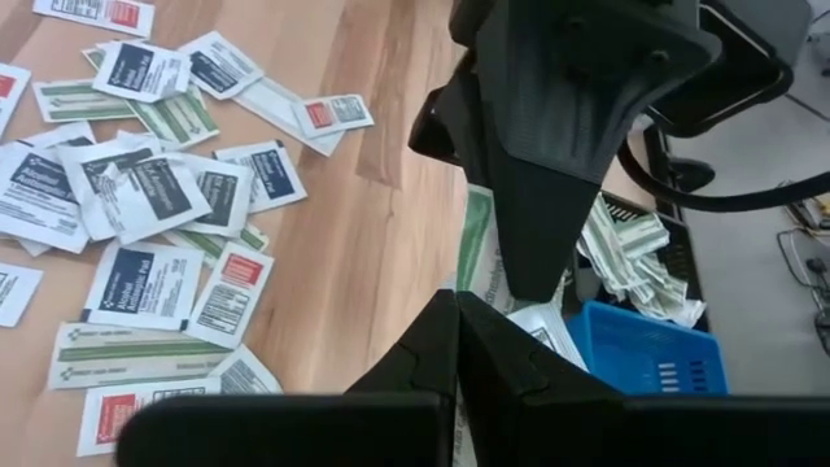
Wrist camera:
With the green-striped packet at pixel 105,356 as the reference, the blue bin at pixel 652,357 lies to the right in the picture.
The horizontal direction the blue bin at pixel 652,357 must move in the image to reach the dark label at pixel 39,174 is left.
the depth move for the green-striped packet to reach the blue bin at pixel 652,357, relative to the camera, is farther
